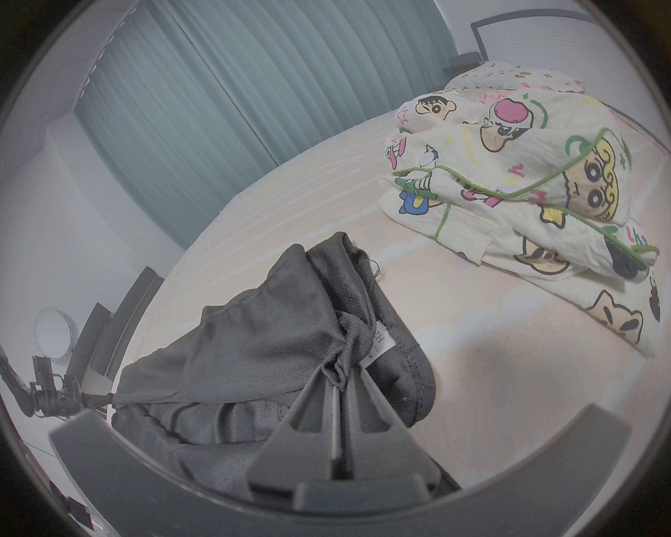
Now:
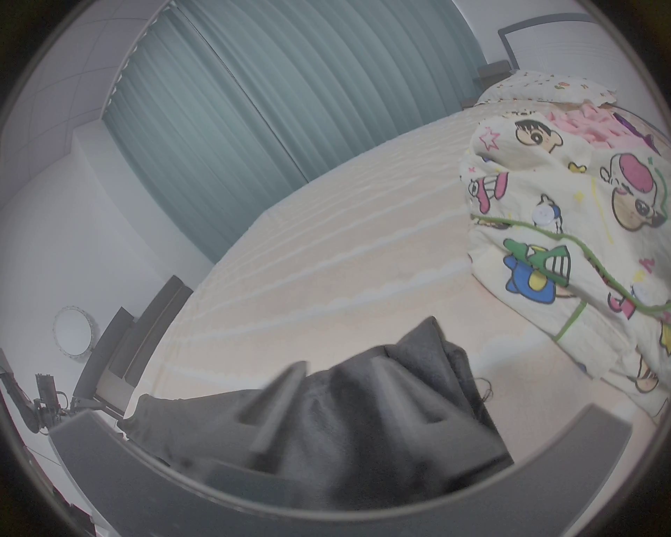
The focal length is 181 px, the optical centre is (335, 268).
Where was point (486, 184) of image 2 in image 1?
[394, 147]
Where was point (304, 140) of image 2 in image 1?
[275, 126]
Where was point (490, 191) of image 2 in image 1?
[396, 152]
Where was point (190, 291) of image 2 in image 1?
[163, 279]
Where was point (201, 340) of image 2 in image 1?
[179, 303]
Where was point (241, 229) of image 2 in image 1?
[213, 216]
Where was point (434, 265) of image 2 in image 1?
[358, 210]
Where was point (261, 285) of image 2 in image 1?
[231, 249]
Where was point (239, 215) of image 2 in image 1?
[211, 202]
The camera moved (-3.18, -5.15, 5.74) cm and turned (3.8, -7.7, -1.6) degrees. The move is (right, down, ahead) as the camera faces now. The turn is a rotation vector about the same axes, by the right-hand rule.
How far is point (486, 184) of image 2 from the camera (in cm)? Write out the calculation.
Same point in image 1: (394, 147)
Lens distortion: too large to triangulate
Depth by eye ≈ 11.4 cm
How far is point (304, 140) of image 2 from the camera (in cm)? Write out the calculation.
Same point in image 1: (275, 126)
Lens distortion: too large to triangulate
Depth by eye ≈ 115.7 cm
